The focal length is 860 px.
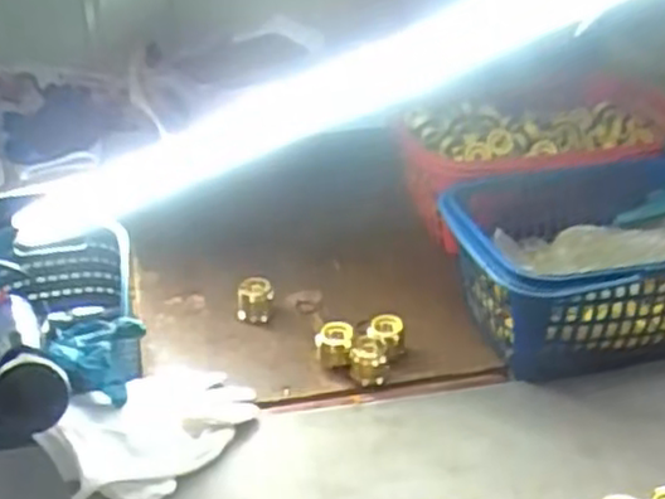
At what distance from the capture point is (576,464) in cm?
60.6

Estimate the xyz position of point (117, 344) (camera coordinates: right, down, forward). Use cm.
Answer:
(-15.9, 7.0, 62.9)

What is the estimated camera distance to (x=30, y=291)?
31.10 inches

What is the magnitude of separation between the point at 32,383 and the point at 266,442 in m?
0.184

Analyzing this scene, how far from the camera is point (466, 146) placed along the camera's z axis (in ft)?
2.589

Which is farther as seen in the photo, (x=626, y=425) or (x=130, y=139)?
(x=130, y=139)

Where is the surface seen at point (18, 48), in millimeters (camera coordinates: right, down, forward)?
(-371, -237, 1004)

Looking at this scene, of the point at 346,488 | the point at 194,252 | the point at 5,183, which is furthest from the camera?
the point at 194,252

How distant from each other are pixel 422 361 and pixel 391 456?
12.4cm

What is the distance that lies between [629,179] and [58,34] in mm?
637

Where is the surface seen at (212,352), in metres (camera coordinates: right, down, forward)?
(-0.105, 0.090, 0.745)

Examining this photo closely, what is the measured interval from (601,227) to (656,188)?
3.04 inches

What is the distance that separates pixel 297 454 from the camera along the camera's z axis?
0.620 meters

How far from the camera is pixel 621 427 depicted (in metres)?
0.632

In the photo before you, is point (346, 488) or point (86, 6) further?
point (86, 6)

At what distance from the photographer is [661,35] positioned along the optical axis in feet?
3.378

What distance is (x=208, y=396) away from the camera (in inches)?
25.06

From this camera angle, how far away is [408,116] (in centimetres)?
83.2

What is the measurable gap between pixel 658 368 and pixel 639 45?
0.479 m

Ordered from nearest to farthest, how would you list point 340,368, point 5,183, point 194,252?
point 340,368, point 5,183, point 194,252

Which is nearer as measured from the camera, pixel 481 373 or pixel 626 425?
pixel 626 425

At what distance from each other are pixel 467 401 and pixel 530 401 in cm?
4.8

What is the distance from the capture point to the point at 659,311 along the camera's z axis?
0.661m
